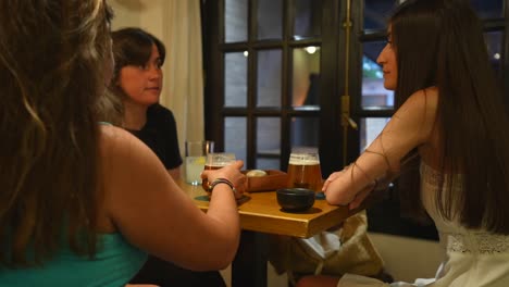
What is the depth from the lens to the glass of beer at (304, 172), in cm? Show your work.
Opposite edges: (304, 146), (304, 188)
Physical size parallel to the image plane ≈ 12.8 cm
Apparent size = 188 - 146 = 42 px
Focal length ≈ 450 px
Depth = focal length * physical size / apparent size = 450 * 12.8 / 42 = 137.1 cm
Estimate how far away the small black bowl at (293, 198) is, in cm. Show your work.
Opposite edges: (276, 199), (315, 199)
Physical size parallel to the image plane ≈ 9.6 cm
Apparent size = 315 - 276 = 39 px
Depth = focal length * physical size / apparent size = 450 * 9.6 / 39 = 110.8 cm
